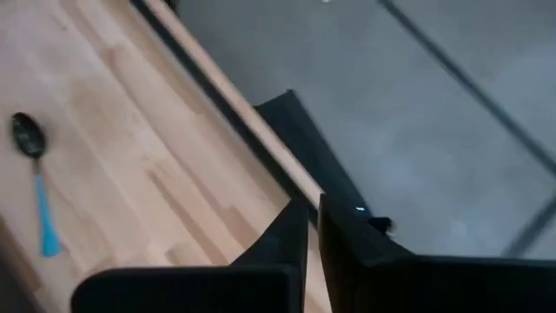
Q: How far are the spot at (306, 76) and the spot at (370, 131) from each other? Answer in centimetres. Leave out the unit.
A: 44
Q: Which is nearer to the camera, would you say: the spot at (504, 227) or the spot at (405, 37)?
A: spot at (504, 227)
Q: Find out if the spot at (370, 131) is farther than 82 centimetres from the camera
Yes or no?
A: Yes
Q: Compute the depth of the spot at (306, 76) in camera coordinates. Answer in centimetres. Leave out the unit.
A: 147
